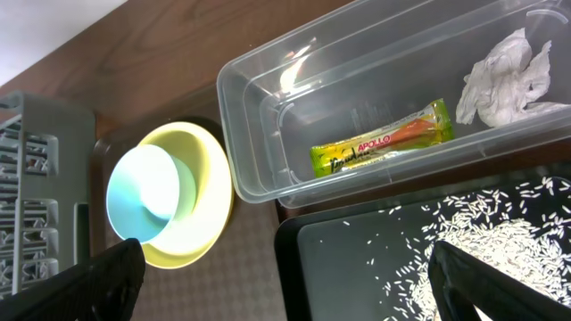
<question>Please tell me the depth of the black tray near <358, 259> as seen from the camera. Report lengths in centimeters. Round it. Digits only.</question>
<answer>29</answer>
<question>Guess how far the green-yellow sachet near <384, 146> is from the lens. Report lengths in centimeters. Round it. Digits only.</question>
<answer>28</answer>
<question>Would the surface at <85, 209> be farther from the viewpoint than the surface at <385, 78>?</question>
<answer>Yes</answer>
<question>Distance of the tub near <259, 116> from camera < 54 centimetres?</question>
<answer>Yes</answer>
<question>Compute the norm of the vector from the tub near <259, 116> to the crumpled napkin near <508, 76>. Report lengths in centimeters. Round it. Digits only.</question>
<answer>23</answer>
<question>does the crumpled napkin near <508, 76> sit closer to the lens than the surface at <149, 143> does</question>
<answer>Yes</answer>
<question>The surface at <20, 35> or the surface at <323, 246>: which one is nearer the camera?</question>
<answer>surface at <323, 246></answer>
